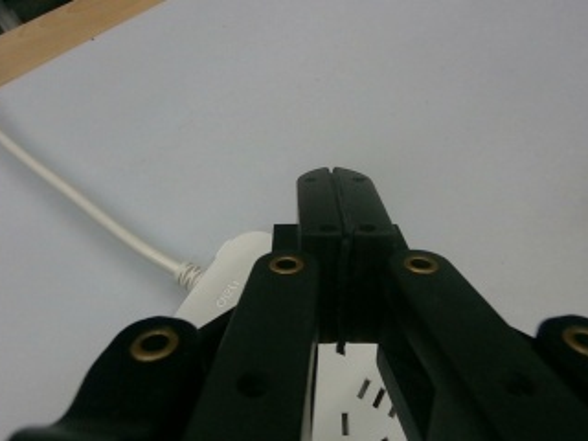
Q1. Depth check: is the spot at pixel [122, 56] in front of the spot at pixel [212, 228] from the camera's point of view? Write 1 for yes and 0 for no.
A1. 0

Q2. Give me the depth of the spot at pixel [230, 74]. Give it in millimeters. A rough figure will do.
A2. 291

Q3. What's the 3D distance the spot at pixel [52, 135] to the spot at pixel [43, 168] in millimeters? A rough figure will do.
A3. 40

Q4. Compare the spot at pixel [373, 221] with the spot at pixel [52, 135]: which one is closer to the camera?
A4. spot at pixel [373, 221]

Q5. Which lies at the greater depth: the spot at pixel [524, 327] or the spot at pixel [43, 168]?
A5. spot at pixel [43, 168]

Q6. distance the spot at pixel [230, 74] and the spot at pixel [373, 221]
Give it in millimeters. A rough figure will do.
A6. 239

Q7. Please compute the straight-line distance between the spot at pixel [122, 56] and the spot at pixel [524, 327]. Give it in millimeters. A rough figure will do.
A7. 324

